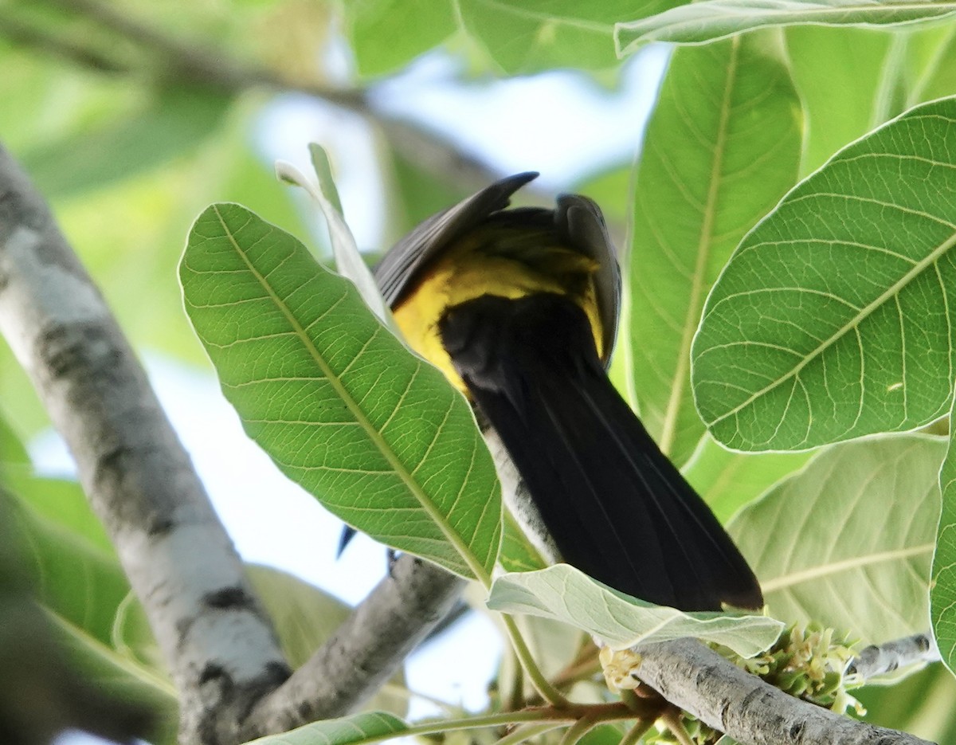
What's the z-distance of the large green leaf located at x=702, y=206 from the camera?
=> 43.9 centimeters.
